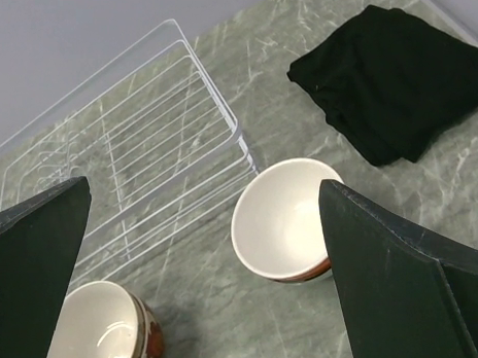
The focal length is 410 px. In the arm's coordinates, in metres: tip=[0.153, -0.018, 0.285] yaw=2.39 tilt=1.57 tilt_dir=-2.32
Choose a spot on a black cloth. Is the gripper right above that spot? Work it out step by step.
Black cloth: pixel (391, 81)
Spot straight below the gripper: (382, 349)
Offset right in the image ≈ 0.080 m
Offset up in the image ≈ 0.257 m
Image right, in the arm's axes = (cos(yaw), sin(yaw)) = (cos(2.39), sin(2.39)) = (-0.731, 0.683)
Image up, in the arm's axes = (-sin(yaw), cos(yaw)) = (-0.683, -0.731)
Move = offset right × image right + offset up × image up = 0.080 × (-0.731, 0.683) + 0.257 × (-0.683, -0.731) = (-0.234, -0.133) m
Goal = tip + move = (0.153, -0.018) + (-0.234, -0.133) = (-0.081, -0.151) m
Distance to move = √((-0.234)² + (-0.133)²) = 0.269 m
Lined up (within 0.02 m)? 0.269 ≥ 0.02, so no
